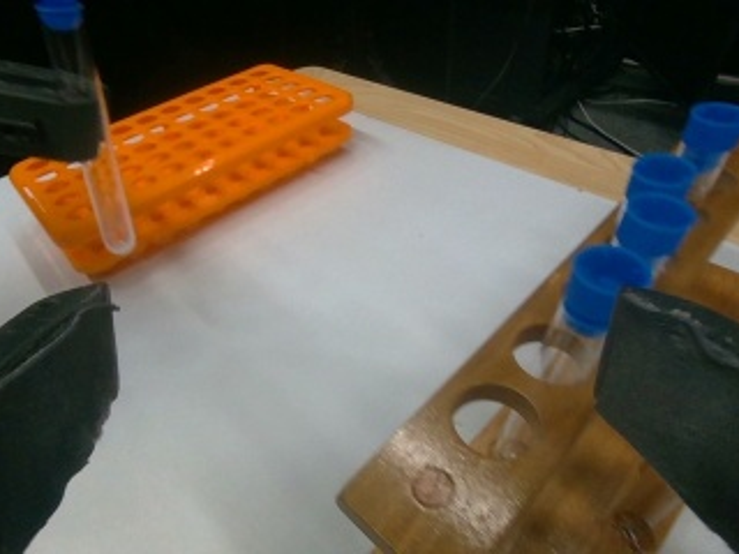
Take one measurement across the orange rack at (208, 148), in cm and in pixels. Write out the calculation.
True size ≈ 23.5 cm
Edges: (45, 225), (350, 99)
Size in pixels = sqrt((350 - 45)^2 + (225 - 99)^2) = 330 px
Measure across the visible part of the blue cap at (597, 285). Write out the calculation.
True size ≈ 2.1 cm
Edges: (566, 319), (629, 252)
Size in pixels = sqrt((629 - 566)^2 + (319 - 252)^2) = 92 px
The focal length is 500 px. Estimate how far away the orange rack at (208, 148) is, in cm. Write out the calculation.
Depth = focal length * true size / size in pixels = 500 * 23.5 / 330 = 35.6 cm
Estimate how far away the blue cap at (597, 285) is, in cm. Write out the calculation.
Depth = focal length * true size / size in pixels = 500 * 2.1 / 92 = 11.4 cm
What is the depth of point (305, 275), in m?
0.314
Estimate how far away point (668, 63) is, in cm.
146.1
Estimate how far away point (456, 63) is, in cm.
142.6
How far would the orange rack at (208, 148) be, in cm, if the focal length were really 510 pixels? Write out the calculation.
Depth = focal length * true size / size in pixels = 510 * 23.5 / 330 = 36.3 cm
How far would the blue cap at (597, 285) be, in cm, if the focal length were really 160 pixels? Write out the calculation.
Depth = focal length * true size / size in pixels = 160 * 2.1 / 92 = 3.7 cm
